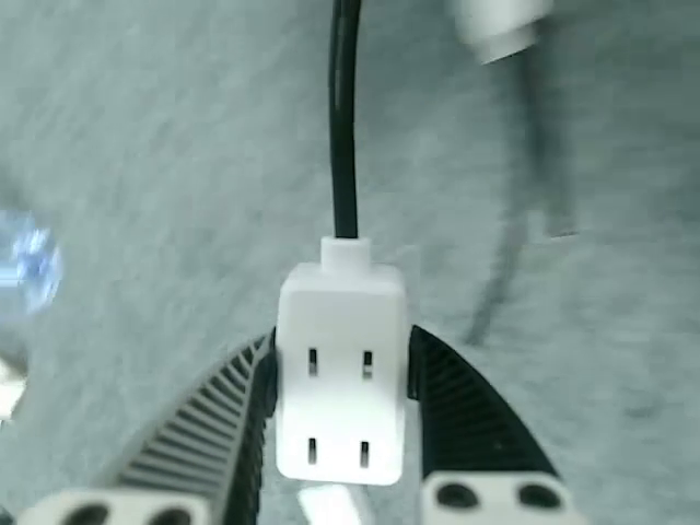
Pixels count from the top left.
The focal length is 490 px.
Does a 4 cm opening suffice to grasp the white outlet socket at (338, 382) across its width? (yes/no)
yes

Need the white outlet socket at (338, 382)'s length. I need it in cm.
6

